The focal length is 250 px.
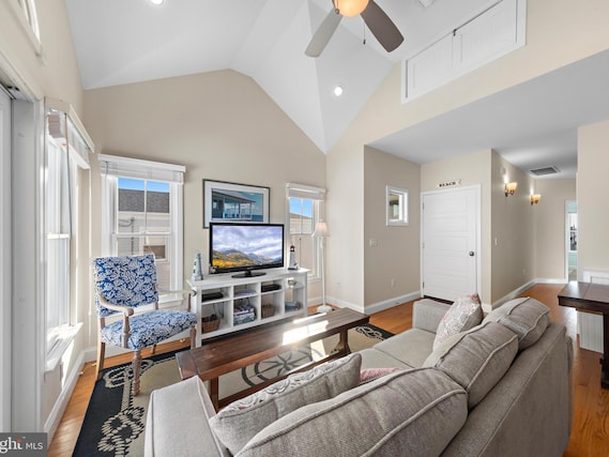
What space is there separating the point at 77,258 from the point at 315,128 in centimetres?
319

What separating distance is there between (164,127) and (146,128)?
17cm

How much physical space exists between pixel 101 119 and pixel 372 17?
263 centimetres

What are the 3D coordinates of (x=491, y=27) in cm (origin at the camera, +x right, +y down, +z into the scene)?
(175, -187, 224)

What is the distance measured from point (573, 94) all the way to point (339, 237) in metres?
2.95

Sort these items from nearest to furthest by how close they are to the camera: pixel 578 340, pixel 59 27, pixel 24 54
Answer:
pixel 24 54 < pixel 59 27 < pixel 578 340

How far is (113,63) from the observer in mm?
2357

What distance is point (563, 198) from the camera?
5.24m

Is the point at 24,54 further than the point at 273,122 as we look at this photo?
No

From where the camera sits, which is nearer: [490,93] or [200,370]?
[200,370]

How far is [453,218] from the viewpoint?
398cm

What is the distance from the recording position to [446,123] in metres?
2.82

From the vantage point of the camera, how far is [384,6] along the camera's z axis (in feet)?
8.06

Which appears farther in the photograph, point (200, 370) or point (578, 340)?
point (578, 340)

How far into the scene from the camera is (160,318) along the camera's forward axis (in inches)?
87.4

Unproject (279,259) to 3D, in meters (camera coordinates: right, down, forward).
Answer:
(-0.31, 0.42, 3.40)

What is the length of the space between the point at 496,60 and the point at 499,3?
51 cm

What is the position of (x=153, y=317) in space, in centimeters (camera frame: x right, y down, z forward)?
(-130, 78, 225)

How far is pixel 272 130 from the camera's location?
11.9 feet

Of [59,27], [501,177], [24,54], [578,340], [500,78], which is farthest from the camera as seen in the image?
[501,177]

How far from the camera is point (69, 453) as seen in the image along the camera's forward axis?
152cm

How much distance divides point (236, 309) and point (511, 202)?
4.80m

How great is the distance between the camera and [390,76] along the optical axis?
319 centimetres
